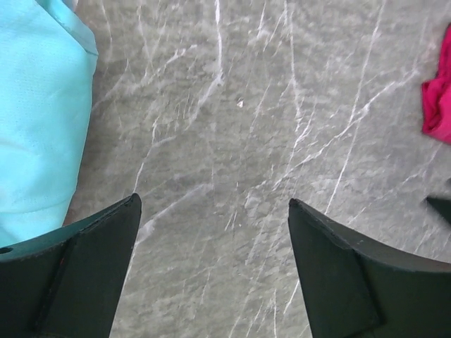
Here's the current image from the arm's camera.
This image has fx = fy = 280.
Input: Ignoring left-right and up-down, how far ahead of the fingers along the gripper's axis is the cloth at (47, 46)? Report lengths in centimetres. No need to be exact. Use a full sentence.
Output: In the gripper's forward direction, the gap from the tips to the cloth at (47, 46) measures 7 cm.
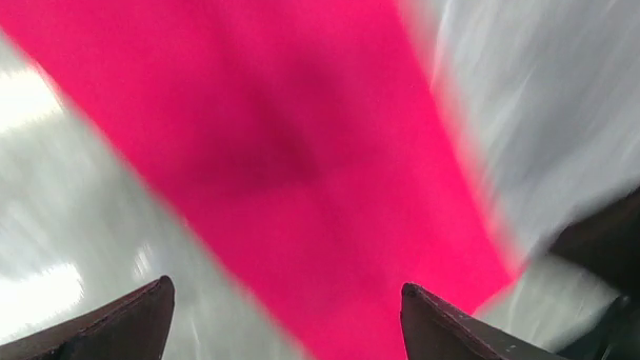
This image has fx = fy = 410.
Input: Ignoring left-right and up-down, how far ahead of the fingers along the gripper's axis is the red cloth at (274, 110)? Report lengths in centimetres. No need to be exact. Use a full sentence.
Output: In the gripper's forward direction, the gap from the tips to the red cloth at (274, 110) measures 13 cm.
